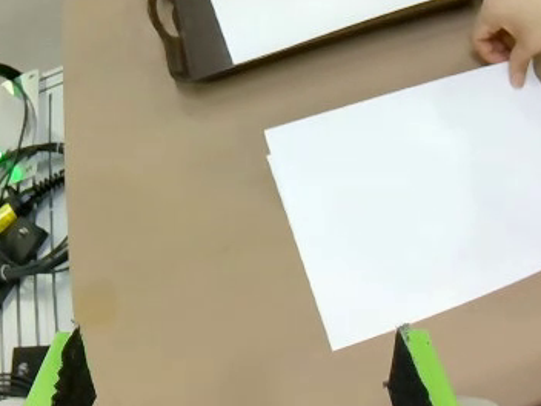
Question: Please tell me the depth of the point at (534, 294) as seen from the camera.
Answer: 433 millimetres.

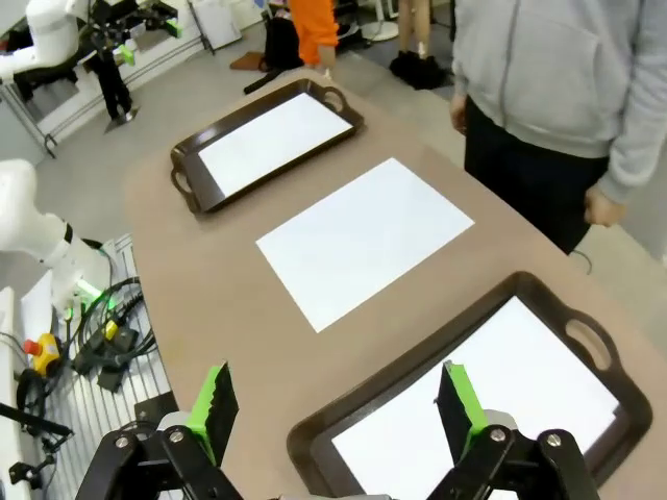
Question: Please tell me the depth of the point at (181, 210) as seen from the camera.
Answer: 720 millimetres.

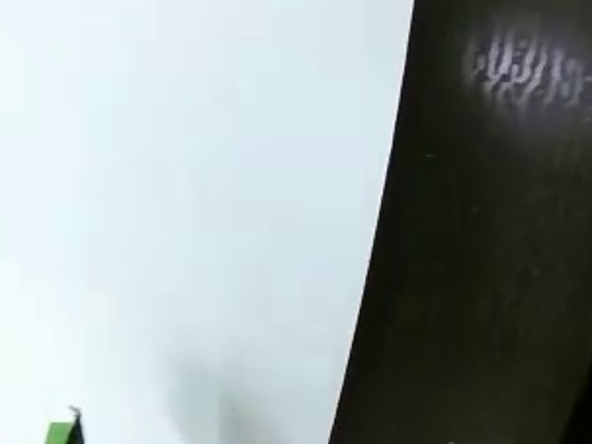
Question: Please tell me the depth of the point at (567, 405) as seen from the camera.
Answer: 152 millimetres.

